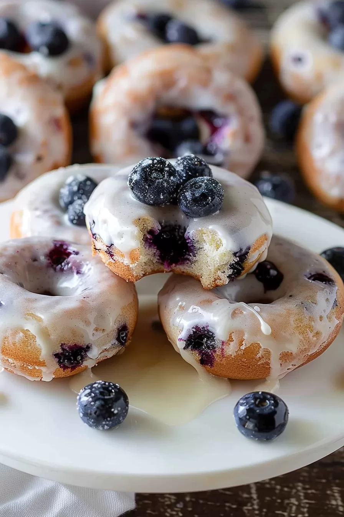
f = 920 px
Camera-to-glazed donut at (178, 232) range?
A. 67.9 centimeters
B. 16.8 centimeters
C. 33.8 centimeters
C. 33.8 centimeters
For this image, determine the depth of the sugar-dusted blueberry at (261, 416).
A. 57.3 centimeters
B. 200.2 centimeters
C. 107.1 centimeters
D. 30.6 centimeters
D. 30.6 centimeters
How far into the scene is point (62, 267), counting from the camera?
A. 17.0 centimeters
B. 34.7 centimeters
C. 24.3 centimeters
B. 34.7 centimeters
